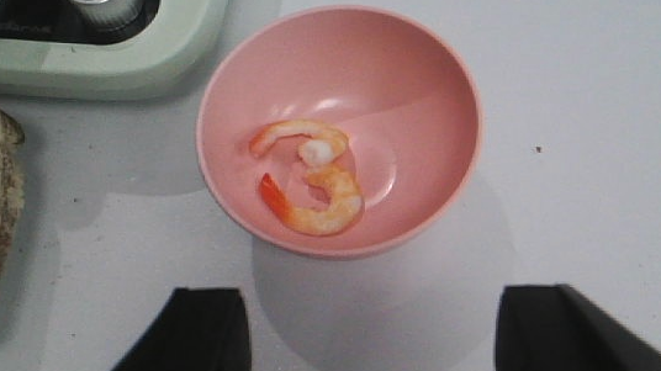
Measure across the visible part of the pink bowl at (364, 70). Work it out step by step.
Actual size ≈ 13.3 cm
Edges: (197, 131), (480, 131)
Size in the image = 480 - 197 = 283 px
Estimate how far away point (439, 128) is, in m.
0.316
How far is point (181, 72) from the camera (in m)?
0.322
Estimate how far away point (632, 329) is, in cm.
29.6
